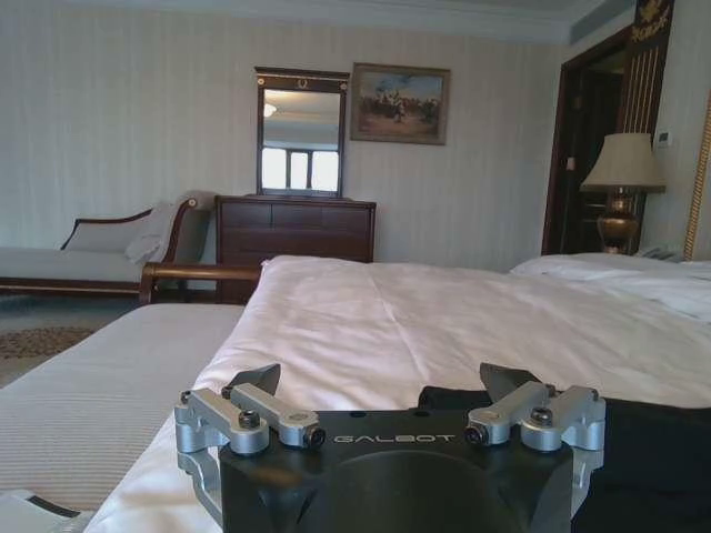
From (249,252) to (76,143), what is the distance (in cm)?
167.3

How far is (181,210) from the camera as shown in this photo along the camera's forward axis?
111.64 inches

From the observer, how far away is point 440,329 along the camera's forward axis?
2.660ft

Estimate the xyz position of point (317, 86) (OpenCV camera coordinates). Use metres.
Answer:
(-0.326, -1.478, 3.459)

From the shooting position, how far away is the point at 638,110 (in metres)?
2.716

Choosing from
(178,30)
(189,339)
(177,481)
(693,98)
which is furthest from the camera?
(178,30)

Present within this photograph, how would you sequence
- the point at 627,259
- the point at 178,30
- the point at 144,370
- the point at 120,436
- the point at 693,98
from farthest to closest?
1. the point at 178,30
2. the point at 693,98
3. the point at 627,259
4. the point at 144,370
5. the point at 120,436

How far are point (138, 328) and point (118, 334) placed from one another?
7.1 centimetres

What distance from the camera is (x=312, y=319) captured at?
846mm

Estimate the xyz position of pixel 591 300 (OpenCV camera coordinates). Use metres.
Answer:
(0.603, 0.072, 1.131)

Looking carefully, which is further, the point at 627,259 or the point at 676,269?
the point at 627,259

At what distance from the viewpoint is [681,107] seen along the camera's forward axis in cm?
241.0

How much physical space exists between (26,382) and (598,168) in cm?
275.4

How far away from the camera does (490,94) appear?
143.61 inches

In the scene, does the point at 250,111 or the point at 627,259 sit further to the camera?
the point at 250,111

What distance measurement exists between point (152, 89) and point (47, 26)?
2.764ft

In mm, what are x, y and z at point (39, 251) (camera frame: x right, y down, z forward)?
(-2362, -157, 3217)

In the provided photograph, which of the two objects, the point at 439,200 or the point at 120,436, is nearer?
the point at 120,436

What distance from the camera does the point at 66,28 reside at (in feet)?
10.697

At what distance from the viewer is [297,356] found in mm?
639

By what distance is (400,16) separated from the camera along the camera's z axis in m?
3.479

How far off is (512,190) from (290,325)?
343.4cm

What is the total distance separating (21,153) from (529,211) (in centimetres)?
414.4
